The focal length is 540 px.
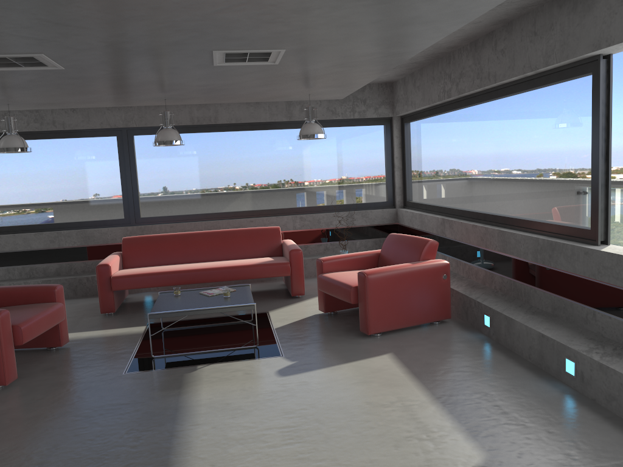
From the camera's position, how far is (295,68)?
16.6 ft

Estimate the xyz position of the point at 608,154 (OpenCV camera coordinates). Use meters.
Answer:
(2.35, -0.62, 4.26)

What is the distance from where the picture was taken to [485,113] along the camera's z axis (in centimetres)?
614

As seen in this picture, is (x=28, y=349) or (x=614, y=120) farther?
(x=614, y=120)

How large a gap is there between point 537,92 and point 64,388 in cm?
499

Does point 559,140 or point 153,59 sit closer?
point 153,59

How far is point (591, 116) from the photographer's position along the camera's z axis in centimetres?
441

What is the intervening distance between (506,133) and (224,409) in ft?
13.1

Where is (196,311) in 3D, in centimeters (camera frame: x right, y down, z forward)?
(-109, 74, 512)

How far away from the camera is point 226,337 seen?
18.5 ft

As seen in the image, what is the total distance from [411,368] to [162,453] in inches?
83.8

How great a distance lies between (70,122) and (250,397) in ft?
18.7

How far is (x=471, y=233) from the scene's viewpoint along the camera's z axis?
20.6ft

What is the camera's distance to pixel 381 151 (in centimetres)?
892

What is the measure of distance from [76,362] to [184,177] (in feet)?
12.9

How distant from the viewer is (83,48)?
3.84 metres

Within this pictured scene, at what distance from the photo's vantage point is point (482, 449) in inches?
126

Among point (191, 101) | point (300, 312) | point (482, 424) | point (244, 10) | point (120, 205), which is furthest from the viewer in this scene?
point (120, 205)

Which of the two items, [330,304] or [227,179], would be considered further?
[227,179]

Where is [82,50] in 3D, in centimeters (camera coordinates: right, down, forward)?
(-165, -132, 389)

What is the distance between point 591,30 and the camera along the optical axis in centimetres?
406

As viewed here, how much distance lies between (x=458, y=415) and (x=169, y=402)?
2118 millimetres

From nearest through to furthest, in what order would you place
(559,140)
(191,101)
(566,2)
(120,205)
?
(566,2) < (559,140) < (191,101) < (120,205)
